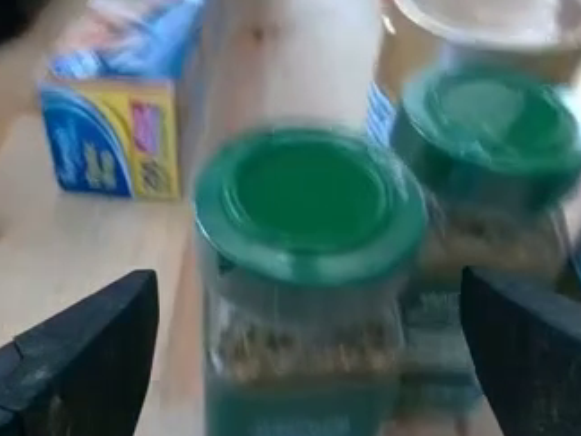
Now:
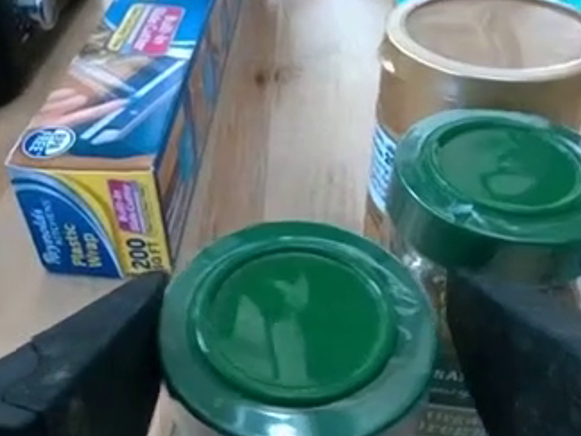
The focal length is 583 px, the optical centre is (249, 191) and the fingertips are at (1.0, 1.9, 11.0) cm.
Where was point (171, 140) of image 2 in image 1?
[187, 73]
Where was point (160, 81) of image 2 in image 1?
[176, 21]
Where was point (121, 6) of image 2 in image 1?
out of view
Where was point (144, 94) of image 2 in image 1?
[162, 30]
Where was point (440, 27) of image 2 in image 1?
out of view
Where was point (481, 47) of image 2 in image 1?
[479, 18]
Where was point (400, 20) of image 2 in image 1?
out of view
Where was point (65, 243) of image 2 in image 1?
[83, 161]
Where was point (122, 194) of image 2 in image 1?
[144, 117]
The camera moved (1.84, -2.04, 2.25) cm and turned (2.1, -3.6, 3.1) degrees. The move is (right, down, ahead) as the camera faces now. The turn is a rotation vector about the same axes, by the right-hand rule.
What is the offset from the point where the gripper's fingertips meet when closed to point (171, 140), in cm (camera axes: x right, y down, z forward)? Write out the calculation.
In image 1: (187, 73)
Lens distortion: small
With the camera's turn undone = (187, 73) rotated by (-2.1, 3.6, -3.1) degrees = (218, 98)
Shift in x = 218 - 171 = 47 px
Pixels from centre = 218 - 249 = -31 px
Depth = (focal length × move right - pixels from centre × move ahead) / shift = (583 × 1.84 - (-31) × 2.25) / 47 = (1072.72 - (-69.75)) / 47 = 1142.47 / 47 = 24.3 cm
Right of the camera = (x - centre x) × depth / focal length = (171 - 249) × 24.3 / 583 = -3.3 cm
Down from the camera = (y - centre y) × depth / focal length = (140 - 191) × 24.3 / 583 = -2.1 cm
Offset = (right, down, depth) - fingertips = (-3.3, -2.1, 24.3) - (1.0, 1.9, 11.0) = (-4.3, -4.0, 13.3) cm
Would closing now pinch that exact spot? no
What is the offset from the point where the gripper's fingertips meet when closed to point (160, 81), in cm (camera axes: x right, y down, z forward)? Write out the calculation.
In image 1: (176, 21)
Lens distortion: small
With the camera's turn undone = (176, 21) rotated by (-2.1, 3.6, -3.1) degrees = (205, 48)
Shift in x = 205 - 160 = 45 px
Pixels from centre = 205 - 249 = -44 px
Depth = (focal length × move right - pixels from centre × move ahead) / shift = (583 × 1.84 - (-44) × 2.25) / 45 = (1072.72 - (-99)) / 45 = 1171.72 / 45 = 26.0 cm
Right of the camera = (x - centre x) × depth / focal length = (160 - 249) × 26.0 / 583 = -4.0 cm
Down from the camera = (y - centre y) × depth / focal length = (81 - 191) × 26.0 / 583 = -4.9 cm
Offset = (right, down, depth) - fingertips = (-4.0, -4.9, 26.0) - (1.0, 1.9, 11.0) = (-5.0, -6.8, 15.0) cm
Would closing now pinch that exact spot? no
